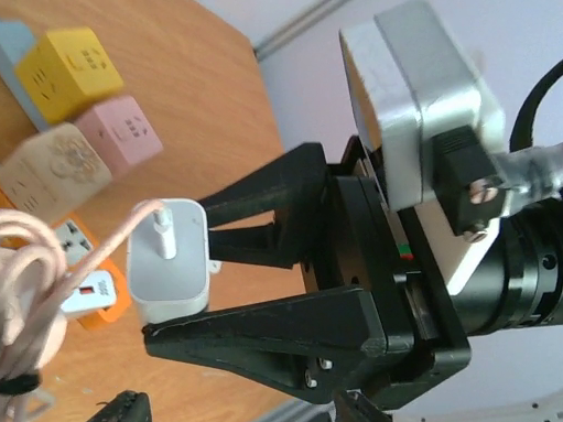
[request] In a depth map from this camera where larger values mean farther, would the pink cube at (117, 129) have a larger value than the white adapter at (169, 264)?
[reply] yes
[request] Suppose someone pokes the white adapter at (169, 264) so it slides left in the picture; does it go away from the centre or toward the centre of the frame?
[reply] away from the centre
